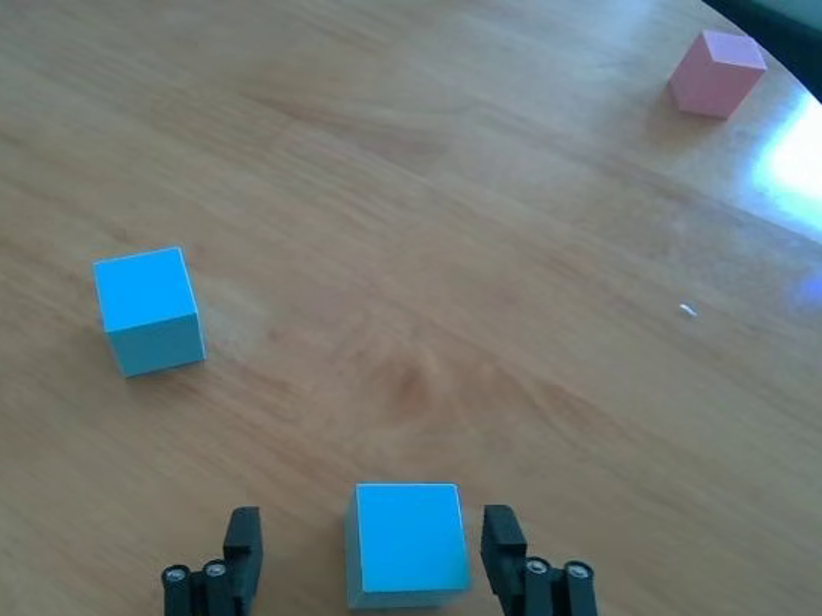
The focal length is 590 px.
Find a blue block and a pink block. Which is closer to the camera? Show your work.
Blue block: at (148, 301), depth ≈ 19.4 cm
Pink block: at (722, 66), depth ≈ 30.8 cm
Comparison: 19.4 < 30.8
Answer: blue block
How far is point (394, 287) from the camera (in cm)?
24.6
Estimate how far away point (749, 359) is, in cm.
24.6
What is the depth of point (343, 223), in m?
0.26
